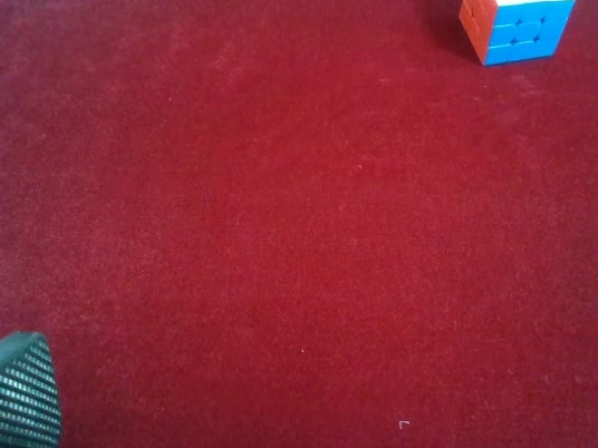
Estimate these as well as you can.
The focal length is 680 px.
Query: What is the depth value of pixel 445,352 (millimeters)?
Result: 380
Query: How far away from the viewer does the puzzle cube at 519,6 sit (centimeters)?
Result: 45.2
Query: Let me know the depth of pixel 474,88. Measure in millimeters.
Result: 490
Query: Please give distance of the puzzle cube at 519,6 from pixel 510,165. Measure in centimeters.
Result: 10.7
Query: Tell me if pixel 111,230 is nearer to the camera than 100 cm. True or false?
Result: True.
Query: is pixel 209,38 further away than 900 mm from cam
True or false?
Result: False.
